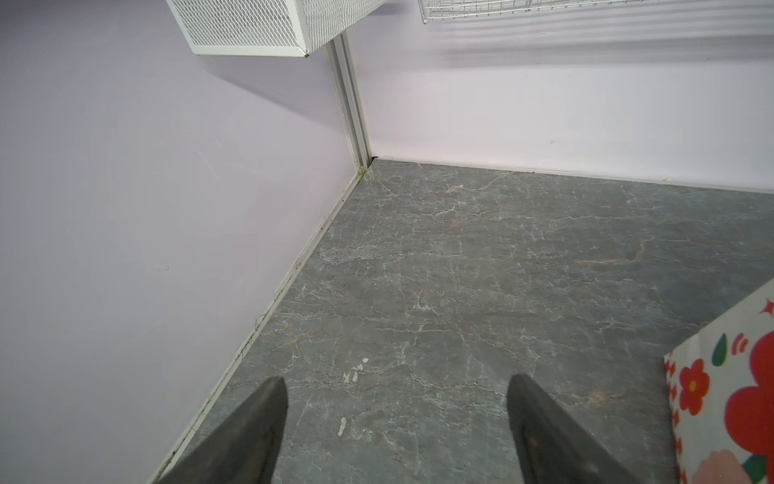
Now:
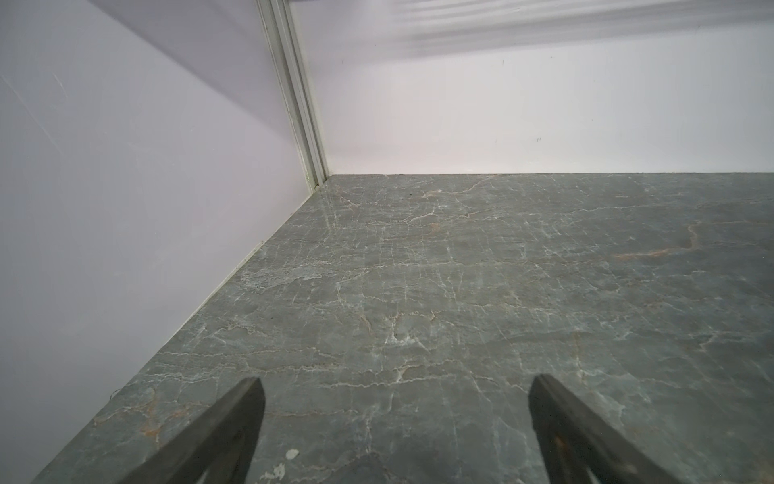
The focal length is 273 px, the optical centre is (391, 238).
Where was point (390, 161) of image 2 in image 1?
[423, 149]
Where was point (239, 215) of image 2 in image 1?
[310, 202]
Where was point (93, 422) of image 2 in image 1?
[261, 335]
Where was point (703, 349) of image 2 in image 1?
[600, 331]
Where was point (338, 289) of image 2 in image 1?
[384, 269]
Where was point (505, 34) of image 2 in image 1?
[530, 55]
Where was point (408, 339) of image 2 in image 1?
[427, 307]
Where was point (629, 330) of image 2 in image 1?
[561, 315]
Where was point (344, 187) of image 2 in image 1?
[385, 174]
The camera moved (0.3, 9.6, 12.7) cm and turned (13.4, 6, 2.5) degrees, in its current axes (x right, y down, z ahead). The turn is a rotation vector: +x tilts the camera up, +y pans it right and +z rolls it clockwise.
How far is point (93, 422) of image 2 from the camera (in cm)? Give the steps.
In image 1: (261, 335)
Lens distortion: small, but non-square pixels can throw off triangulation
Depth ≈ 20.0 cm
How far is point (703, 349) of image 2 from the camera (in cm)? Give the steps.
In image 1: (600, 331)
Lens distortion: small
Corrected for the turn = (600, 331) rotated by (-13.4, -6, -2.5) degrees = (582, 390)
Shift in x = 582 − 703 = -121 px
Pixels from centre = 582 − 391 = 191 px
Depth = (focal length × move right − pixels from centre × move ahead) ÷ shift = (273 × 0.3 − 191 × 12.7) ÷ (-121) = (81.9 − 2425.7) ÷ (-121) = -2343.8 ÷ (-121) = 19.4 cm
